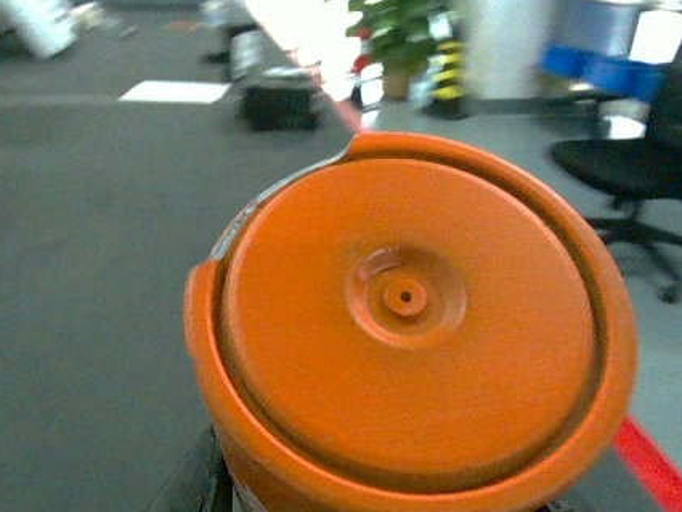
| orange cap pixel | 410,361 |
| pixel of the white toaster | Not in the image |
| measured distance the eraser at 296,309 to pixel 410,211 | No eraser visible |
